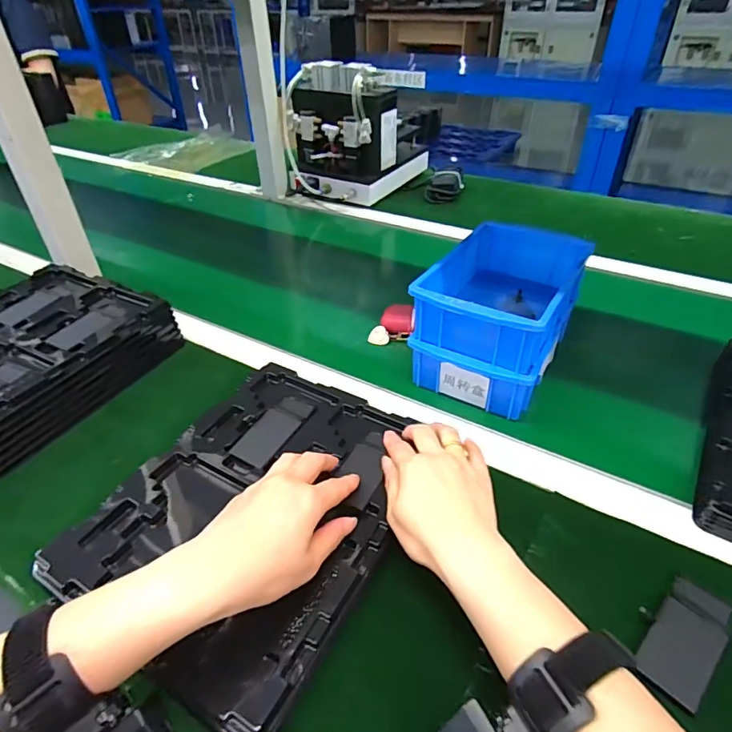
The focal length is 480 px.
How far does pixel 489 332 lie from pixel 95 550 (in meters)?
0.369

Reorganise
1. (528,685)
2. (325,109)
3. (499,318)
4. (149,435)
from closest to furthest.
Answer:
(528,685) → (499,318) → (149,435) → (325,109)

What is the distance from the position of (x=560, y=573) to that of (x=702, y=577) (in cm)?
10.4

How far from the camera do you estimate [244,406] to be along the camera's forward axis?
0.475 metres

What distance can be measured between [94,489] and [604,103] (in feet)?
7.825

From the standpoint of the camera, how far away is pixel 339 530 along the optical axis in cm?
34.8

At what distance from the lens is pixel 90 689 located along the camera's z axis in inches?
9.36

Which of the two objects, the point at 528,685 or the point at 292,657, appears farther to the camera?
the point at 292,657

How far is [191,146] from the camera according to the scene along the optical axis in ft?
4.359

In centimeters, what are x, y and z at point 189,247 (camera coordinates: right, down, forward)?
(-38.3, -25.8, 104.8)

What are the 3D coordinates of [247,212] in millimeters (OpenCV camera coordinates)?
(-260, -338, 1063)

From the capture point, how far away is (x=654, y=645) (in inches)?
12.70

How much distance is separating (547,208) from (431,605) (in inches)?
34.80

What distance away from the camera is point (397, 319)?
1.995 ft

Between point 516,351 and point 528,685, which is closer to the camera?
point 528,685

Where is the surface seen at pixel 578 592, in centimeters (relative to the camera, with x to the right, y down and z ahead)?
(15.5, 16.5, 35.3)

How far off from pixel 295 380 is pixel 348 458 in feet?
0.410

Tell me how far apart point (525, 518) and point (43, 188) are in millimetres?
678

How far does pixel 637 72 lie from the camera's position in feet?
6.575

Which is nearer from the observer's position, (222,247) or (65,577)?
(65,577)

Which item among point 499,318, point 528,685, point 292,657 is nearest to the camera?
point 528,685

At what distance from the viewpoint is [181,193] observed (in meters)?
1.004

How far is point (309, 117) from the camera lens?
93.1cm
